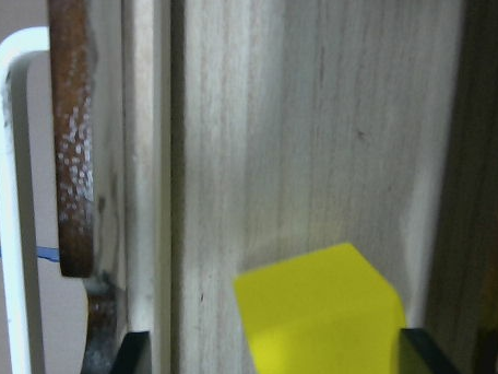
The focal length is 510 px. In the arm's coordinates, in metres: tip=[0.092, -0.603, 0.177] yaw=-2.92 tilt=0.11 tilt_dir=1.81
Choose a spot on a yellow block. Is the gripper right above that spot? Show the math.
Yellow block: at (318, 331)
Spot straight below the gripper: (269, 330)
Error right in the picture ≈ 0.016 m
Error up in the picture ≈ 0.001 m
Picture right, in the arm's axes = (cos(yaw), sin(yaw)) = (cos(-2.92), sin(-2.92)) = (-0.976, -0.220)
Picture up, in the arm's axes = (-sin(yaw), cos(yaw)) = (0.220, -0.976)
Move = error right × picture right + error up × picture up = 0.016 × (-0.976, -0.220) + 0.001 × (0.220, -0.976) = (-0.015, -0.004) m
New position = tip + move = (0.092, -0.603) + (-0.015, -0.004) = (0.077, -0.607) m
Distance to move = √((-0.015)² + (-0.004)²) = 0.016 m
Lined up (within 0.02 m)? 0.016 < 0.02, so yes
